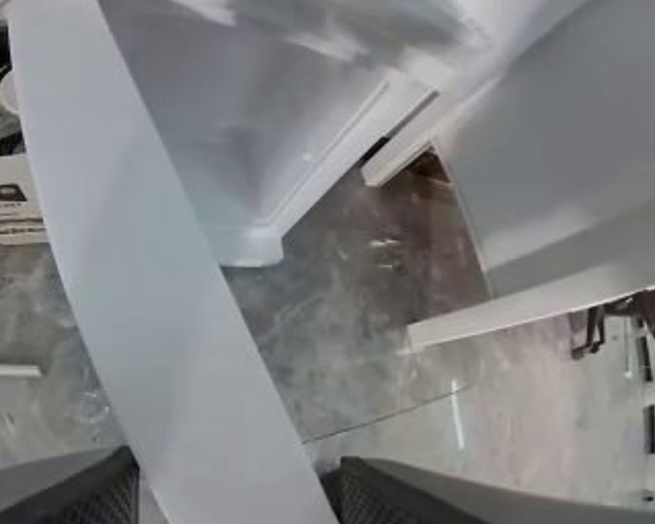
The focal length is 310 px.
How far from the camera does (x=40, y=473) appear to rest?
4.1cm

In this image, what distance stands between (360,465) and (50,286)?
0.49 meters

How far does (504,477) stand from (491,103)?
0.94 m

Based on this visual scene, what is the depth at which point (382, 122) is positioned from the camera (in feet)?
1.10

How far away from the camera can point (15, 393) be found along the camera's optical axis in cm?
25.6

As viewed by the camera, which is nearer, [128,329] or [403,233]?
[128,329]

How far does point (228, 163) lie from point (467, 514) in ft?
1.75

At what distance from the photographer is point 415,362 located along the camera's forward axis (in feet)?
2.25

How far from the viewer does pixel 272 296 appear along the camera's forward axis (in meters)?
0.54

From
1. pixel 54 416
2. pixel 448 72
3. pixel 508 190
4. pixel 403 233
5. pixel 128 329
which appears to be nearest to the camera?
pixel 128 329

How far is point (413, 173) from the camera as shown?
97.3cm

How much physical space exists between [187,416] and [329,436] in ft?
1.65

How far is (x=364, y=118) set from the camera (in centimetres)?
32.6

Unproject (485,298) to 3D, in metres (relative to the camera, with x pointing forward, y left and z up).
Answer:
(0.960, -0.494, -0.101)

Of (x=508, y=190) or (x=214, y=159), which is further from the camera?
(x=508, y=190)

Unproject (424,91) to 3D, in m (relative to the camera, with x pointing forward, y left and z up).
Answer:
(0.304, -0.099, 0.168)

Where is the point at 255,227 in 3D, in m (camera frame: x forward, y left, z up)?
(0.490, 0.112, 0.058)

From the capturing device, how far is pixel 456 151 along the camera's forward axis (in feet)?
2.13

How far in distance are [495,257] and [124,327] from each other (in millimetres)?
636

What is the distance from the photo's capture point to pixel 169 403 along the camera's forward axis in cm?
7.3

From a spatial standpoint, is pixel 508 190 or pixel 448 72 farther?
pixel 508 190

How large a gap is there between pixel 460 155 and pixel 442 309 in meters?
0.38

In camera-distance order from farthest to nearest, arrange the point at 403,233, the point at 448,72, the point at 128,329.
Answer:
1. the point at 403,233
2. the point at 448,72
3. the point at 128,329
